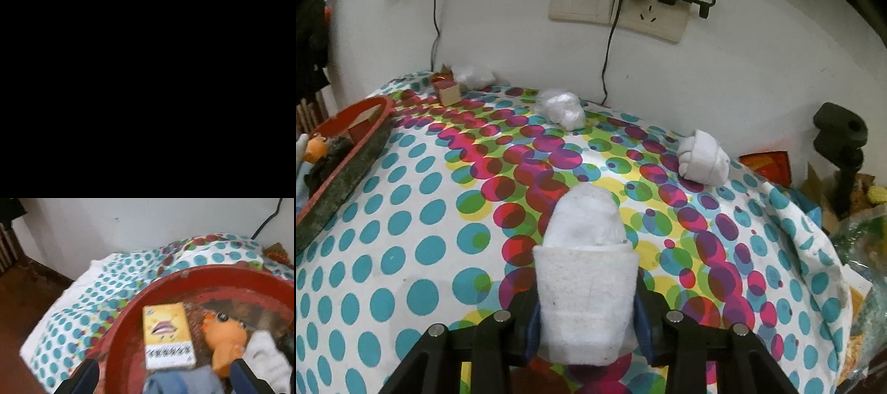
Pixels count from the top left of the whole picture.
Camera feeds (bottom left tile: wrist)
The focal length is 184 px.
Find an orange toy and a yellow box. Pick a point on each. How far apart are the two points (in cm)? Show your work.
Orange toy: pixel (224, 341), depth ~ 18.4 cm
Yellow box: pixel (168, 336), depth ~ 20.2 cm
Difference in the image plane ~ 5.9 cm
Depth difference = 20.2 - 18.4 = 1.8 cm
Straight-line distance = sqrt(difference in the image plane**2 + depth difference**2) = sqrt(5.9**2 + 1.8**2) = 6.2 cm
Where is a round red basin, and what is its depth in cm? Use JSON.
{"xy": [123, 329], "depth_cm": 21.6}
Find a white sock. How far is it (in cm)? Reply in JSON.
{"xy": [266, 362], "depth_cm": 13.0}
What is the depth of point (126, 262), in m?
0.578
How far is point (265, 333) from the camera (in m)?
0.151
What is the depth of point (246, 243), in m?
0.348
